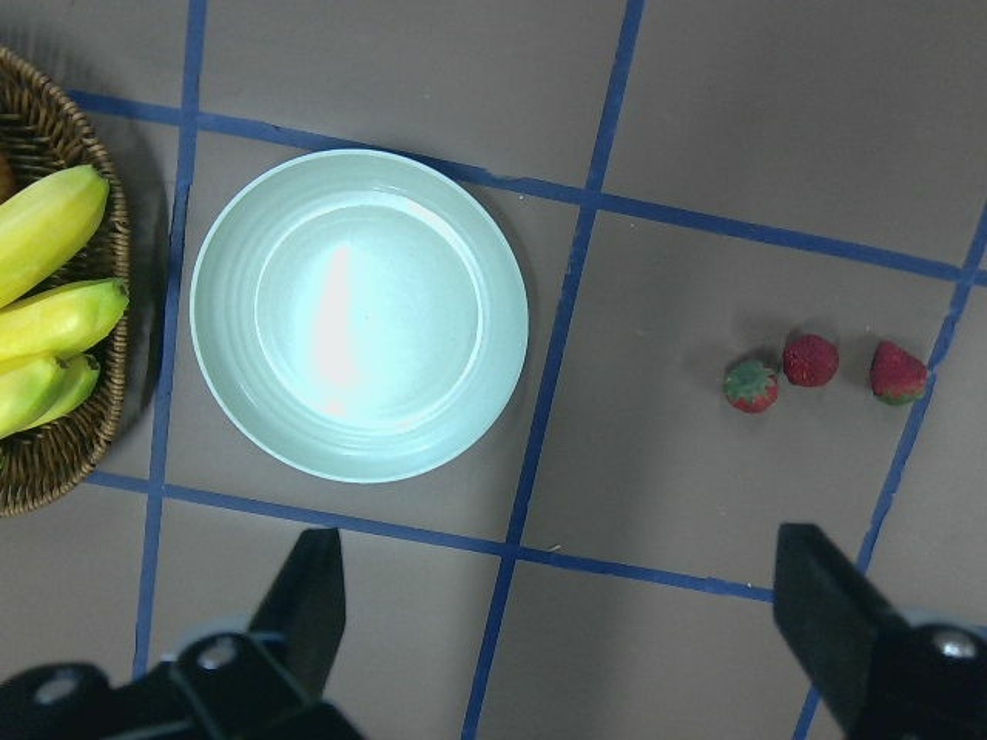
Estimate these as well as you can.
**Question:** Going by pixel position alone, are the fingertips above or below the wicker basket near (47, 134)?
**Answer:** In the photo, the fingertips are below the wicker basket near (47, 134).

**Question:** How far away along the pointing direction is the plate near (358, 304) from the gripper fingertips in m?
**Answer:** Roughly 0.284 m.

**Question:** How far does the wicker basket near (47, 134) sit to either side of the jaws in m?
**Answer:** That's 0.276 m left.

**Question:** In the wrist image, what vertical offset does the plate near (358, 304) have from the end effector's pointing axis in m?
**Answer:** 0.019 m up in the tool frame.

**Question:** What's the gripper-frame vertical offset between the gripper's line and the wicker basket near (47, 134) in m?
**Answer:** About 0.116 m up.

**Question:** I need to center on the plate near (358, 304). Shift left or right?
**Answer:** That's left.

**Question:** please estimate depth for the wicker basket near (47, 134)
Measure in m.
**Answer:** Close to 0.405 m.

